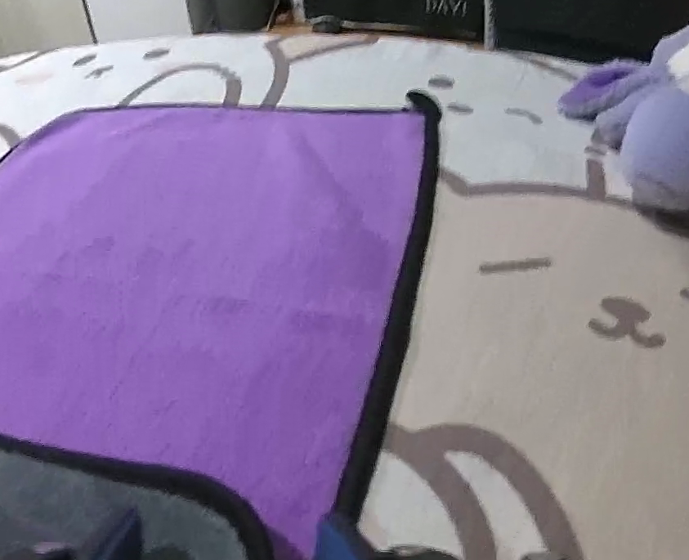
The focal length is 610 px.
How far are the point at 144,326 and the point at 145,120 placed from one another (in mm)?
210

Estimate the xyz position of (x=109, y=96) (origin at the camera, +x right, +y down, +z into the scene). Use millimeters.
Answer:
(-183, -155, 456)

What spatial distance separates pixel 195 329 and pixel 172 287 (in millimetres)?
30

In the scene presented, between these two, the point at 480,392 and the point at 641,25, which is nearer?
the point at 480,392

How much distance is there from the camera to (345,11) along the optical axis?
6.556 feet

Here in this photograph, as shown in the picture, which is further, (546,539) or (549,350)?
(549,350)

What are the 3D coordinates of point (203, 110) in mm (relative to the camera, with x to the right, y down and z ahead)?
(-93, -120, 405)

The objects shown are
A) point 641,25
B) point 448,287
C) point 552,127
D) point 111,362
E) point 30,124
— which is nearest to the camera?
point 111,362

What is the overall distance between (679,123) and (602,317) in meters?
0.126

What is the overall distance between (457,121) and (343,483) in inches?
10.75

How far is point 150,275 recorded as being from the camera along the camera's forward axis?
0.887 ft

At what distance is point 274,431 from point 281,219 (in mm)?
126

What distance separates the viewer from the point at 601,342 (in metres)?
0.240

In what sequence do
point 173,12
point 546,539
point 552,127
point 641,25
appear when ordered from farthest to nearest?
point 173,12 → point 641,25 → point 552,127 → point 546,539

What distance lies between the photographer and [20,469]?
0.180 metres

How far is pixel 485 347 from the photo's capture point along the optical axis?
238mm

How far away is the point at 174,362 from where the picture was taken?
23.0 cm

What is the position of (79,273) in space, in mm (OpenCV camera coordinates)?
(-126, -6, 273)

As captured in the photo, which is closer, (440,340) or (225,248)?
(440,340)

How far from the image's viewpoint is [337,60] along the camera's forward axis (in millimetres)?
476

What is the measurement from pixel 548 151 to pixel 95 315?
10.91 inches

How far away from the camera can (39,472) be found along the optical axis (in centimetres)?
17.9

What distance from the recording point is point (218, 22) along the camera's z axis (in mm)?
2117
